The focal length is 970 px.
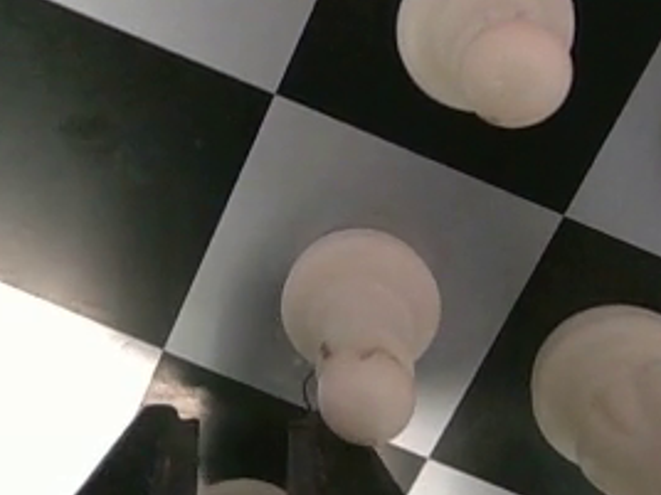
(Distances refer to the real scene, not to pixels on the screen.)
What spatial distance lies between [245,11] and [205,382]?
0.04 metres

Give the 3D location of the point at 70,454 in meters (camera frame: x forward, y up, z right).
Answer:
(0.113, -0.024, -0.030)

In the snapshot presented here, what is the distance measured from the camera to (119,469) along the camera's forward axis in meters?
0.08

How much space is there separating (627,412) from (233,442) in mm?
43

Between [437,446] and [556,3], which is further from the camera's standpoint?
[437,446]

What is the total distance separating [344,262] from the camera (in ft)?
0.32

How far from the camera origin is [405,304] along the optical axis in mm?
96

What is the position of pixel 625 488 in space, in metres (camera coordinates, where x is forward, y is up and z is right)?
(0.093, -0.021, 0.026)

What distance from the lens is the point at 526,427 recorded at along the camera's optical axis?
110 mm

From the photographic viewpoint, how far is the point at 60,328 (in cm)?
10.6

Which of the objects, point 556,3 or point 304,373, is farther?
point 304,373

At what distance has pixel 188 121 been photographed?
0.317 ft

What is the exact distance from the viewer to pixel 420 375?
4.25 inches

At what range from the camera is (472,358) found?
4.21 inches

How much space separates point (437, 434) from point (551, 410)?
0.045ft

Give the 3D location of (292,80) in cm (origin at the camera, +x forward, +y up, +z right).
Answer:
(9.5, 1.7, -0.4)

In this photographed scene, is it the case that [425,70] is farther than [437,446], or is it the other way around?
[437,446]

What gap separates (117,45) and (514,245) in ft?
0.15

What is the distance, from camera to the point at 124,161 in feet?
0.32

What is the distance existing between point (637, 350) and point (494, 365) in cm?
1.5

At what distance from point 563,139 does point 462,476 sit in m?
0.04
